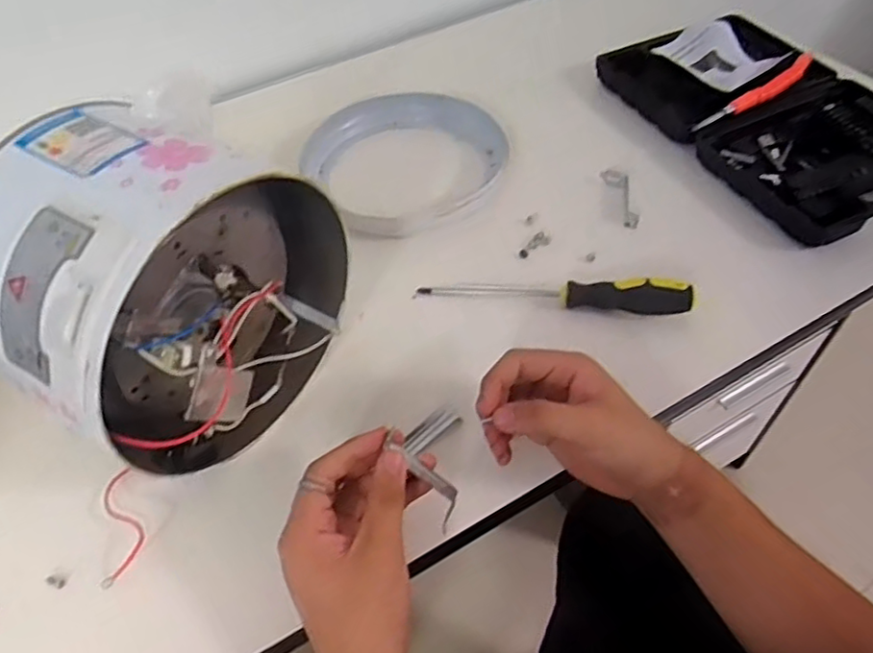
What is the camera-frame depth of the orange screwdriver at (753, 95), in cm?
65.9
